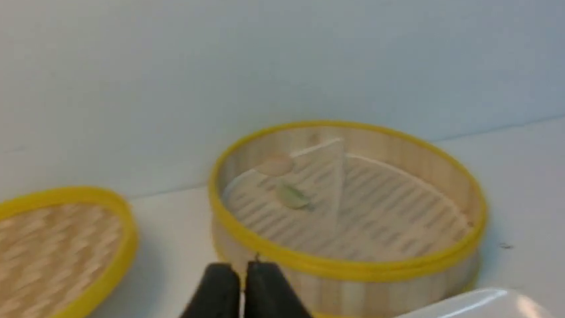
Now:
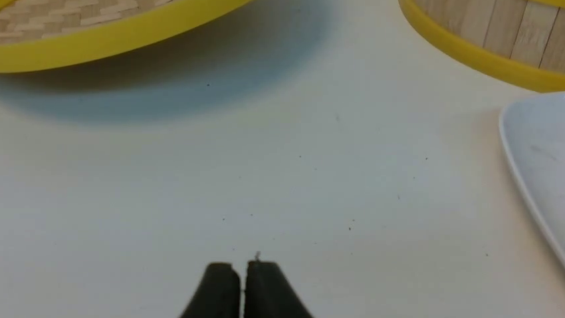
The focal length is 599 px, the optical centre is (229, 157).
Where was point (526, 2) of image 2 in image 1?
[297, 272]
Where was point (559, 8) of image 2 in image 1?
[319, 277]
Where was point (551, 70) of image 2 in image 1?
[324, 314]
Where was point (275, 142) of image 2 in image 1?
out of view
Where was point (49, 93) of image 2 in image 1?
out of view
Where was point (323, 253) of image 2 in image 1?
out of view
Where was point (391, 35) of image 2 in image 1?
hidden
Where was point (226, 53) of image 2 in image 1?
out of view
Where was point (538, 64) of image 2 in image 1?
[315, 311]
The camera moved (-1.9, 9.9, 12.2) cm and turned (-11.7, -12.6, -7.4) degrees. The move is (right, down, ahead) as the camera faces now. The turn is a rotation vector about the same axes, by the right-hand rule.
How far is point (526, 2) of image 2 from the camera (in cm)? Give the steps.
In image 1: (297, 272)
Lens distortion: small
Without the rotation = (297, 272) rotated by (11.7, 12.6, 7.4) degrees = (425, 167)
Shift in y = 167 - 2 = 165 px
Pixels from centre = 167 - 157 = 10 px
Depth = (focal length × move down - pixels from centre × move ahead) / shift = (599 × 9.9 - 10 × 12.2) / 165 = (5930.1 - 122) / 165 = 5808.1 / 165 = 35.2 cm
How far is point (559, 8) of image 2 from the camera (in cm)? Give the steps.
In image 1: (319, 277)
Lens distortion: small
Without the rotation = (319, 277) rotated by (11.7, 12.6, 7.4) degrees = (448, 176)
Shift in y = 176 - 8 = 168 px
Pixels from centre = 176 - 157 = 19 px
Depth = (focal length × move down - pixels from centre × move ahead) / shift = (599 × 9.9 - 19 × 12.2) / 168 = (5930.1 - 231.8) / 168 = 5698.3 / 168 = 33.9 cm
